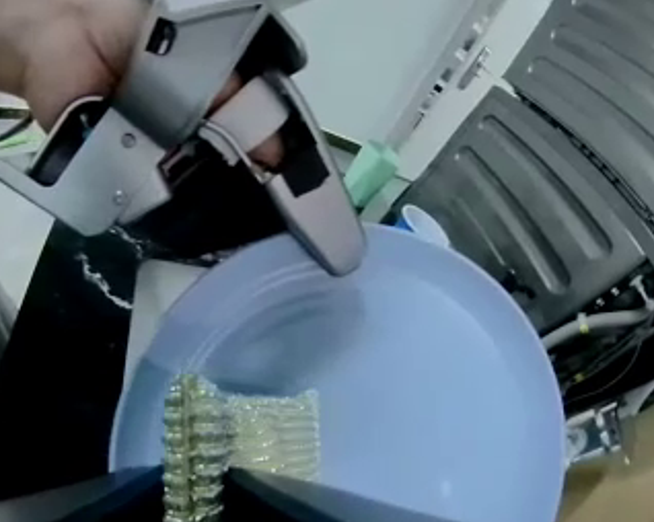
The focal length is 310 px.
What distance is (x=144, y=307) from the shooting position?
0.212 meters

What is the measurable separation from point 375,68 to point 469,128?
1.592 meters

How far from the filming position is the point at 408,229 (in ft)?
1.307

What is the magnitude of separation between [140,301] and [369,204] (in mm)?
416

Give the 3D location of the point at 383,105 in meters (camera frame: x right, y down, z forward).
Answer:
(0.443, -1.091, 2.259)

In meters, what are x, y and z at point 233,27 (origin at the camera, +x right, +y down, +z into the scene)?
(-0.022, -0.071, 0.082)

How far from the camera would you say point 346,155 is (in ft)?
8.010

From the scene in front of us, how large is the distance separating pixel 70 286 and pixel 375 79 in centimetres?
234.6

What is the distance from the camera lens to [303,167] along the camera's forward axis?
122 mm

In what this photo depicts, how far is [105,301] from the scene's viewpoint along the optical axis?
0.194 m

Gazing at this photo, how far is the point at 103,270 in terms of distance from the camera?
8.22 inches

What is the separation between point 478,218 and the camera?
2.364ft

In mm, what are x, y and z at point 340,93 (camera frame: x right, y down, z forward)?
(143, -1131, 2119)

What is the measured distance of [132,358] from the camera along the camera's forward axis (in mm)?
180

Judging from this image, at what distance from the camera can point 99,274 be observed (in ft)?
0.670
